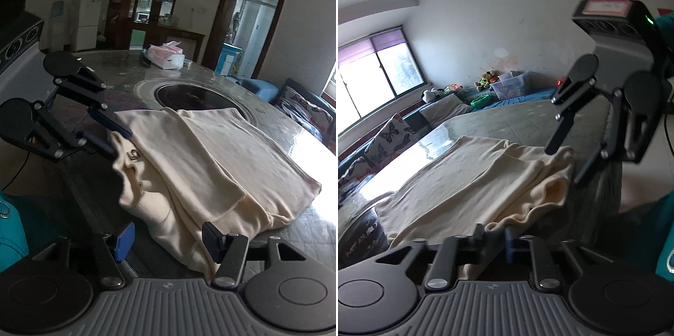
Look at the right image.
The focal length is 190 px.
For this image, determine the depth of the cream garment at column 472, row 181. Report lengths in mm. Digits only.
268
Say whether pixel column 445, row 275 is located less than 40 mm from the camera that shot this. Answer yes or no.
No.
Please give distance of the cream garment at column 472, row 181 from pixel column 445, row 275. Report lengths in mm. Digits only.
211
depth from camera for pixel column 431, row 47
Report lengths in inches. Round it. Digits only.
96
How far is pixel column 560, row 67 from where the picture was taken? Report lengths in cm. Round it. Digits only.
186
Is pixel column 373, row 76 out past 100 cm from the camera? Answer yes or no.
Yes.
